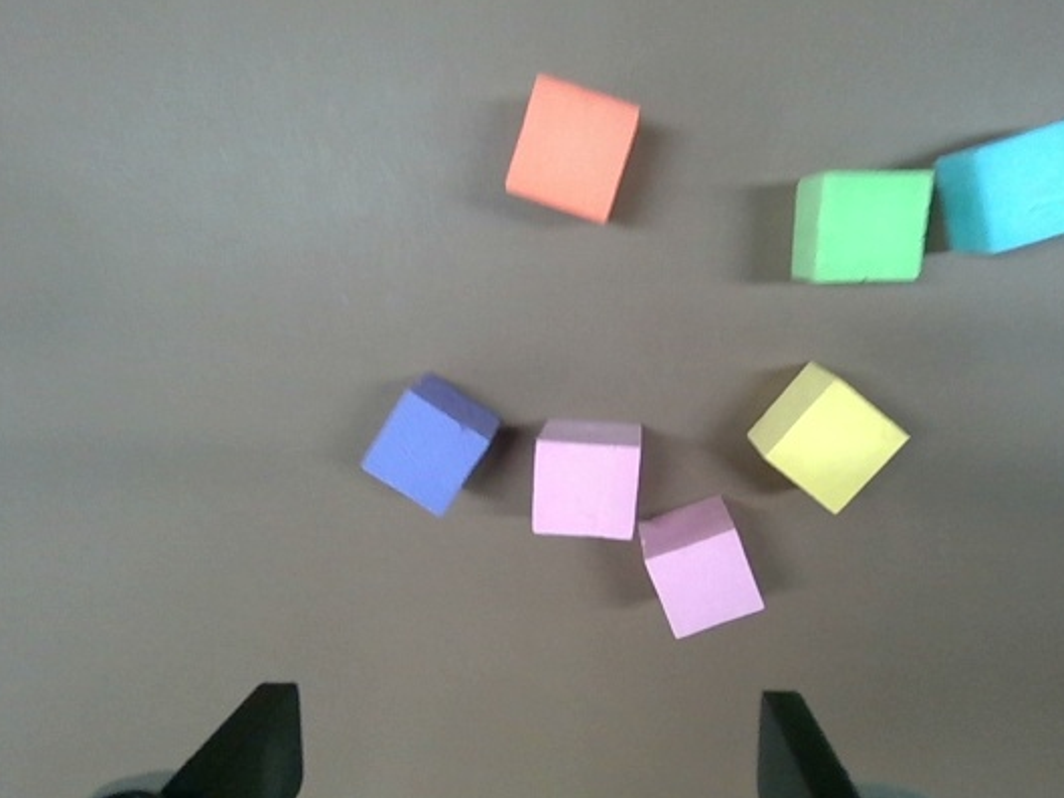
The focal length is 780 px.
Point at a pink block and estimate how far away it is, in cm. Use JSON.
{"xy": [585, 458], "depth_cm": 47.6}
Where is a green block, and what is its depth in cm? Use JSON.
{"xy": [859, 220], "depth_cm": 43.7}
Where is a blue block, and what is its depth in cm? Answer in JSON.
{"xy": [1020, 190], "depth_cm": 43.1}
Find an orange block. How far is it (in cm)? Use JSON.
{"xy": [577, 134], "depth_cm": 43.1}
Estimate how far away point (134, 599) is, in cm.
57.4
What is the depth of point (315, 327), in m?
0.520
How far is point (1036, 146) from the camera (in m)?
0.426
